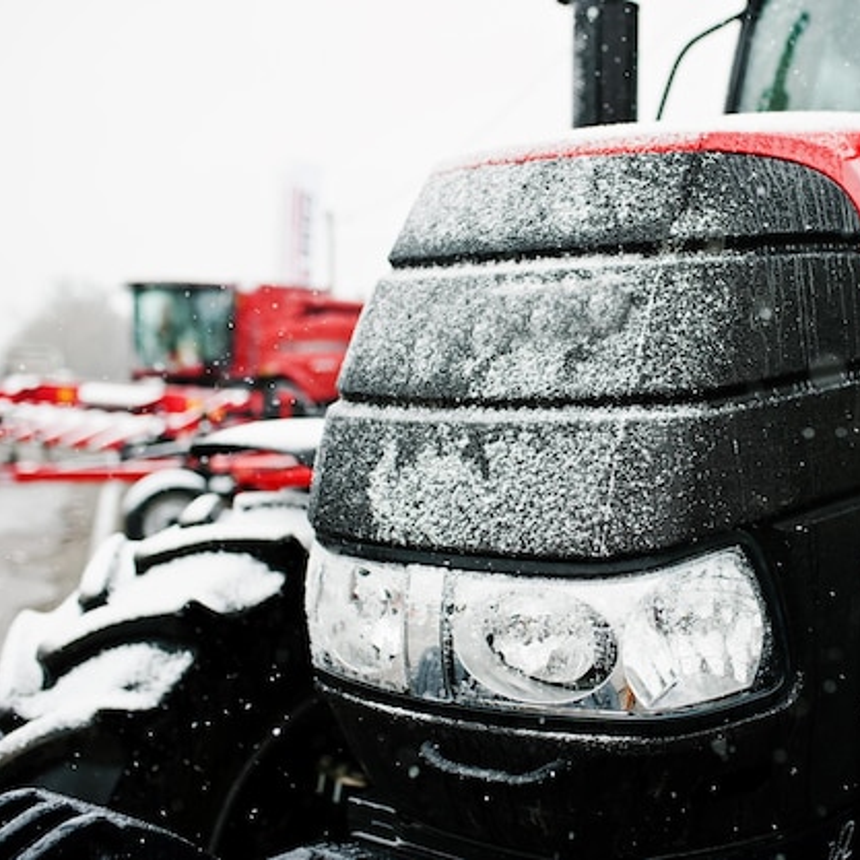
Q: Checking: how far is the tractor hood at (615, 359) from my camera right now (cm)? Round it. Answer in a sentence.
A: The tractor hood at (615, 359) lies at roughly 279 centimeters from the camera.
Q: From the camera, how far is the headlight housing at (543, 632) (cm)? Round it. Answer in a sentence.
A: Looking through the camera, the headlight housing at (543, 632) is about 280 centimeters away.
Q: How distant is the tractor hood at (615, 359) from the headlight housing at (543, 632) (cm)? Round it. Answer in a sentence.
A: The segment joining the headlight housing at (543, 632) and the tractor hood at (615, 359) has a length of 43 centimeters.
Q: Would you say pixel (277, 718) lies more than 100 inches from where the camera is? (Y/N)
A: Y
